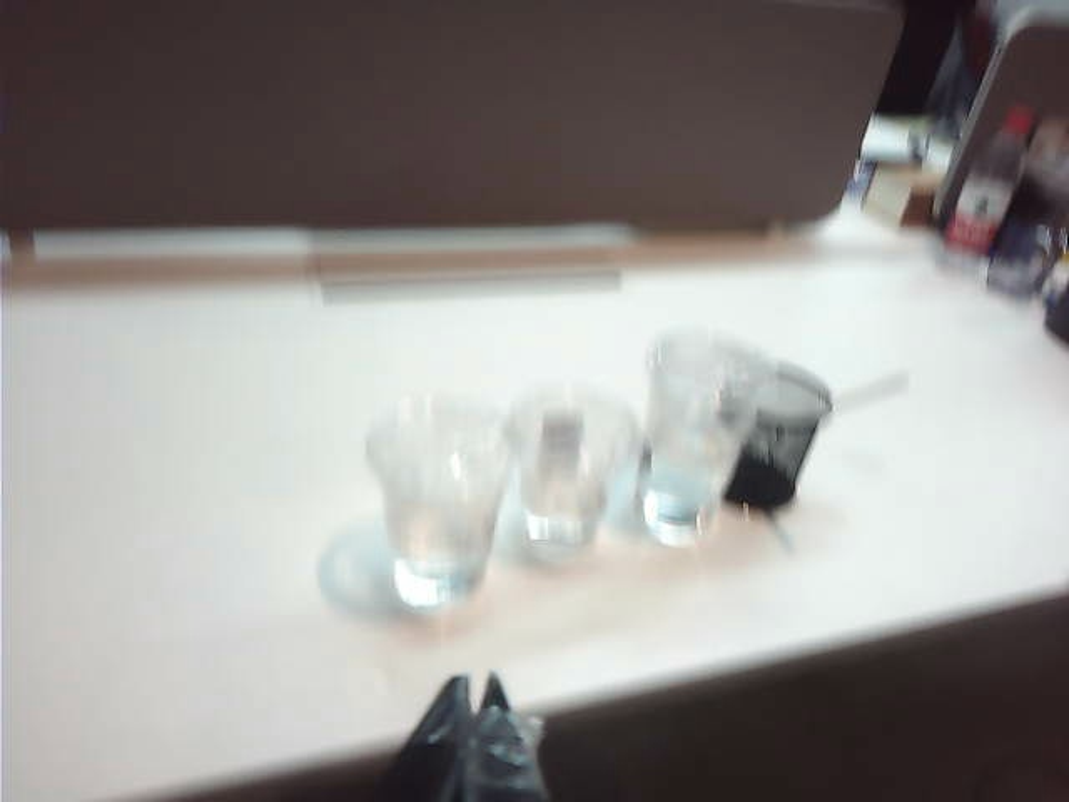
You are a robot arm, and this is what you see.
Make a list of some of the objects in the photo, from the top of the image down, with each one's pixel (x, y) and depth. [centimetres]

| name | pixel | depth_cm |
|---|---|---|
| dark gray partition panel | [1031, 67] | 112.6 |
| dark gray partition panel | [117, 112] | 80.7 |
| plastic bottle | [986, 194] | 108.1 |
| clear plastic cup | [704, 385] | 52.3 |
| black cup | [790, 410] | 60.1 |
| clear plastic cup | [570, 443] | 51.7 |
| clear plastic cup | [440, 465] | 45.3 |

